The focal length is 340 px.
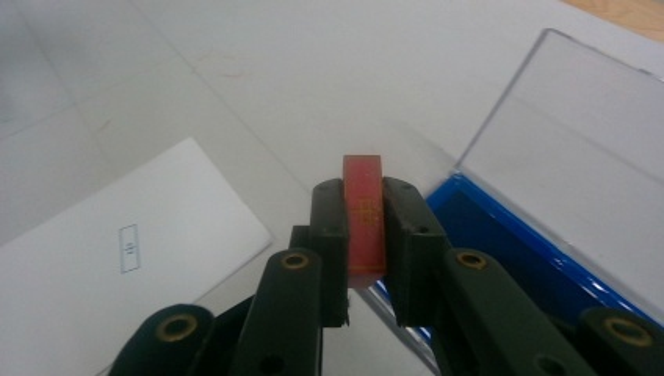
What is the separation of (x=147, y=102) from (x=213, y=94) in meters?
0.05

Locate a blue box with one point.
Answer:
(509, 251)

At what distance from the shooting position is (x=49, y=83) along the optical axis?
283 mm

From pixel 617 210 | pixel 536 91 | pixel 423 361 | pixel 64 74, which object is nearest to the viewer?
pixel 423 361

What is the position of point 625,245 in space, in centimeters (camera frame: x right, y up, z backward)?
(16.3, -3.2, -18.8)

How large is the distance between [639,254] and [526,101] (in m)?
0.12

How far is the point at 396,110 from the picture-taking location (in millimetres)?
249

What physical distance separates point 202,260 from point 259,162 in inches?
2.89

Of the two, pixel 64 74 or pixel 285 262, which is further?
pixel 64 74

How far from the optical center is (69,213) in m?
0.21

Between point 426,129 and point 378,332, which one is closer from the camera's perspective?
point 378,332

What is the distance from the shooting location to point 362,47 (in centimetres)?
29.0

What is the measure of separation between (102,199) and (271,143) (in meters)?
0.12

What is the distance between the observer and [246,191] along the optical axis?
0.714 ft

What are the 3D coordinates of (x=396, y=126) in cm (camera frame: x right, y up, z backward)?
(4.6, 4.3, -24.1)

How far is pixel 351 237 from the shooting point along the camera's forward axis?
0.09 m

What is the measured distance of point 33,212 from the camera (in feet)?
0.72

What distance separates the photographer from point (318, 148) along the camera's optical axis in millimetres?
234

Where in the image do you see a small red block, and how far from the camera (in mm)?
(364, 212), 94 mm
